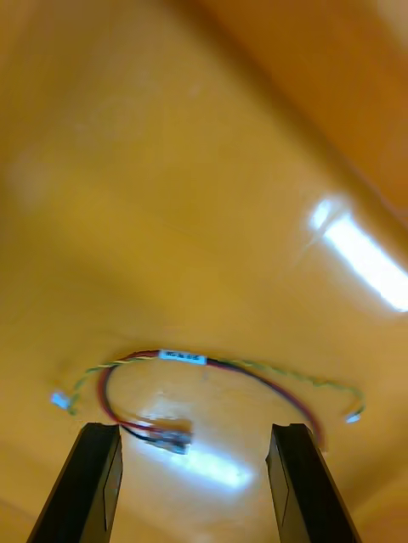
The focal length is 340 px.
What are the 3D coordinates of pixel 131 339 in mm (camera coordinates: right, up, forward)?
(-33, -35, 170)

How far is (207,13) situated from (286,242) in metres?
0.10

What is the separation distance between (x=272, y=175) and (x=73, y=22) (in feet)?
0.33

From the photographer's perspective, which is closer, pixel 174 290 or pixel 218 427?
pixel 174 290

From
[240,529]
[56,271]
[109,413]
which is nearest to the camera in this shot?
[56,271]

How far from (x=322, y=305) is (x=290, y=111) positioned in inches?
3.63

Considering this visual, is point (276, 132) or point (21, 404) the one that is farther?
point (21, 404)

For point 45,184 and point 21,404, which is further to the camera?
point 21,404

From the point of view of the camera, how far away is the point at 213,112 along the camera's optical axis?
0.14 metres

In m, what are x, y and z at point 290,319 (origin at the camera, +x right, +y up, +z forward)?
(0.047, -0.024, 0.170)

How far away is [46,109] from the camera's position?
0.14m

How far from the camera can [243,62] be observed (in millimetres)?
136

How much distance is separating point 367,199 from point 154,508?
0.700 ft

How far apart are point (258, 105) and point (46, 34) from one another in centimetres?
8.8

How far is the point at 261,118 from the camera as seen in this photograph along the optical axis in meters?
0.14

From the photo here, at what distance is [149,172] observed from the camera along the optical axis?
147 mm

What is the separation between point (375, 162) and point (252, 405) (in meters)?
0.14

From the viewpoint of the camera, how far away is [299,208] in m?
0.15

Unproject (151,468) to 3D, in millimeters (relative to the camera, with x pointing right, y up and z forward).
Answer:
(-26, -116, 195)

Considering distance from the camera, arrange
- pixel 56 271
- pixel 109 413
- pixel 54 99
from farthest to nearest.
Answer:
pixel 109 413, pixel 56 271, pixel 54 99

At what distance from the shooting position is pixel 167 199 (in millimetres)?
150

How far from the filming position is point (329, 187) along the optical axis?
0.496ft

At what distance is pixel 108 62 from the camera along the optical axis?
0.13 metres
